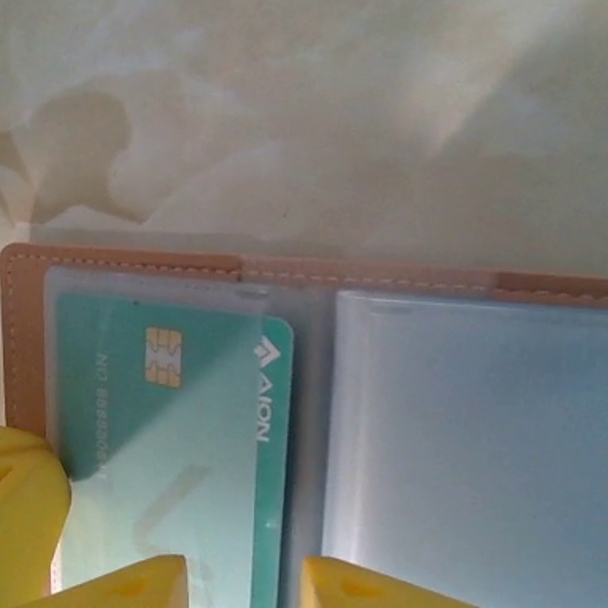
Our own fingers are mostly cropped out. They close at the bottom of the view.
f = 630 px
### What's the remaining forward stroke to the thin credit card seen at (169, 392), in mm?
35 mm from the fingertips.

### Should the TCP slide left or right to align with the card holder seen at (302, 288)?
From what I can see, right.

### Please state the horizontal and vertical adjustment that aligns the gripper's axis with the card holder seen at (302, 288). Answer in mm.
Move the gripper 11 mm right and 33 mm up.

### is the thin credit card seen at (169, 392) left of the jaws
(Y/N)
Y

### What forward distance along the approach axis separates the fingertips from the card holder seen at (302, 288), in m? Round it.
Something like 0.04 m.

